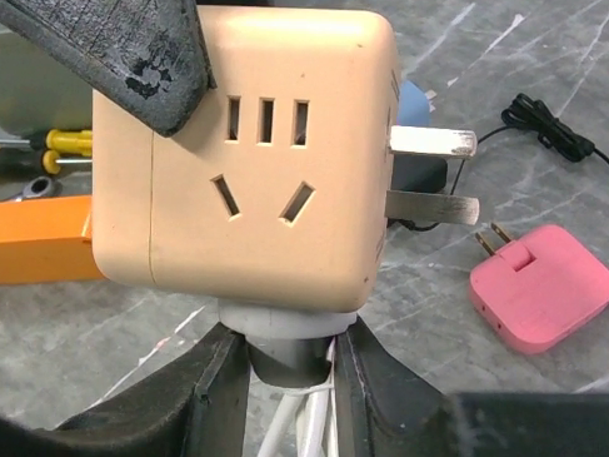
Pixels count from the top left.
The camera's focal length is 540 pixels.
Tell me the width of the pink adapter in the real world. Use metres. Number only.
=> 0.07
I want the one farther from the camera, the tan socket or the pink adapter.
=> pink adapter
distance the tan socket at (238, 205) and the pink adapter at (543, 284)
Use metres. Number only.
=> 0.23
